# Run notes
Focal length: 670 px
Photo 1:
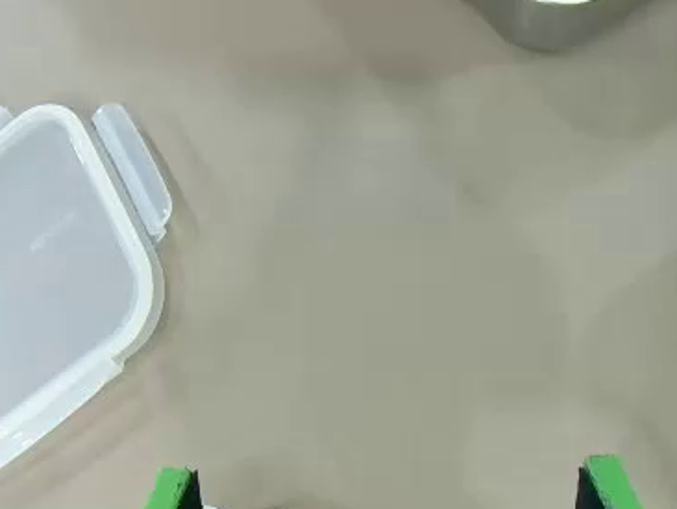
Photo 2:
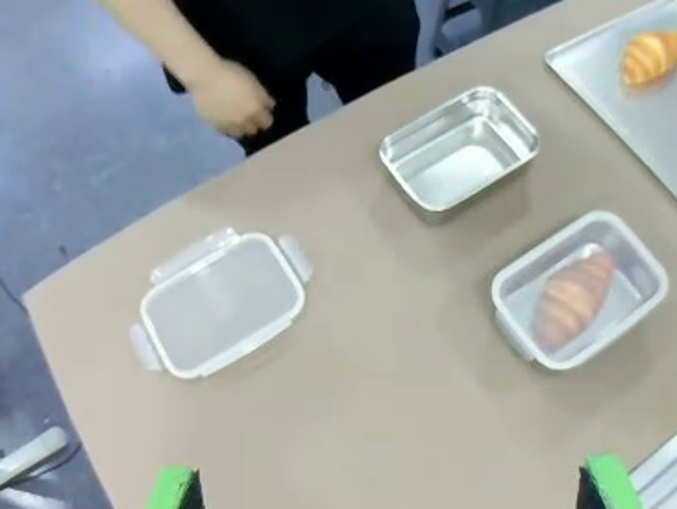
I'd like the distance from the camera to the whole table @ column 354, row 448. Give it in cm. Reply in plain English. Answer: Looks like 71.8 centimetres.
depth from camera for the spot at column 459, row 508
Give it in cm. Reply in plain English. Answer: That's 68.0 centimetres.
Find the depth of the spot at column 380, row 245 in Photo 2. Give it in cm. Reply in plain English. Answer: That's 82.2 centimetres.
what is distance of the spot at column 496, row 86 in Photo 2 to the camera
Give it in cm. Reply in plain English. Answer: Maybe 91.8 centimetres.
